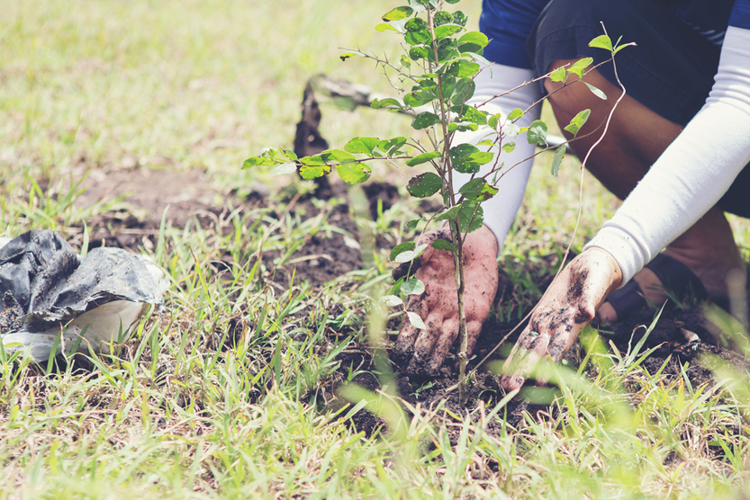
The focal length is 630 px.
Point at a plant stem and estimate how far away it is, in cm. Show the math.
Position in the image: (454, 223)
Endpoints: (429, 10), (465, 401)
Span in pixels = sqrt((465 - 429)^2 + (401 - 10)^2) = 393 px
Physical span: about 43.0 cm
Distance from the camera = focal length * physical span / span in pixels = 630 * 43.0 / 393 = 68.9 cm
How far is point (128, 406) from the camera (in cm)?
66.0
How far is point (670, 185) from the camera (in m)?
0.705
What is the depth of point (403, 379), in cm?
74.0
